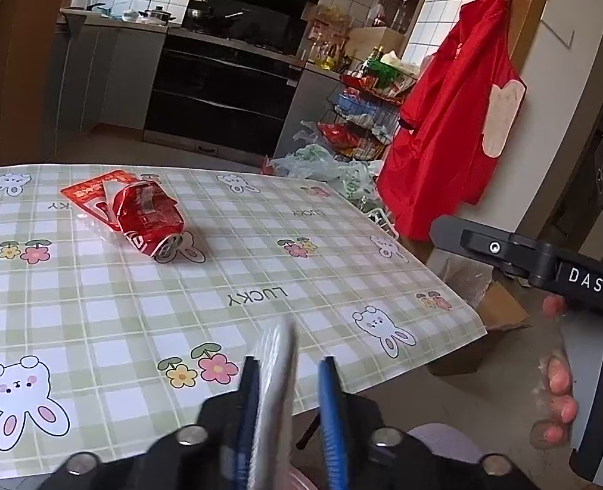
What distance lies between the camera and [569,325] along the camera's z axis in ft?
0.58

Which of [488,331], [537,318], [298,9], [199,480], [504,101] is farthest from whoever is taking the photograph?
[298,9]

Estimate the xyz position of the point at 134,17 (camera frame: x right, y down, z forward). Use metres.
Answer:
(-1.114, -1.588, 1.973)

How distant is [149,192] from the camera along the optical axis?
0.47 m

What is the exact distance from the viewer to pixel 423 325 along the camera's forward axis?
0.56 metres

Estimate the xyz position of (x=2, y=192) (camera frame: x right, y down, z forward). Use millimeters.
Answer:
(-495, -99, 457)

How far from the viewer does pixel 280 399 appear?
0.11 m

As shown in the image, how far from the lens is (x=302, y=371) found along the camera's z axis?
391 millimetres

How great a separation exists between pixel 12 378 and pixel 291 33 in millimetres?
2754

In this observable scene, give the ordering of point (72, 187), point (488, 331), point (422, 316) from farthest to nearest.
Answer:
point (488, 331)
point (422, 316)
point (72, 187)

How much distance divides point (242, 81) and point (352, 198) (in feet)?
3.75

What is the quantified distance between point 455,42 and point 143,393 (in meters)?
1.26

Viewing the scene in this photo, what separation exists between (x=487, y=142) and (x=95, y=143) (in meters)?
2.05

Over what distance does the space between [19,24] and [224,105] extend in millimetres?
1608

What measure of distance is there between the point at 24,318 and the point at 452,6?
6.783 ft

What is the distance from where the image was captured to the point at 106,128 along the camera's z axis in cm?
213.6

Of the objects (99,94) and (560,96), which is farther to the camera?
(99,94)

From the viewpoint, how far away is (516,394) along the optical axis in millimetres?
1314

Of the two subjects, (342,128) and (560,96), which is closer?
(560,96)

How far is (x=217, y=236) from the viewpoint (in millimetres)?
572

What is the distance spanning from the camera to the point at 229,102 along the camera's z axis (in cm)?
222.5

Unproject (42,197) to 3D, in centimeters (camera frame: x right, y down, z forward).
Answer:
(-42.3, -8.7, 49.1)

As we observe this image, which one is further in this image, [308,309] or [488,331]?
[488,331]
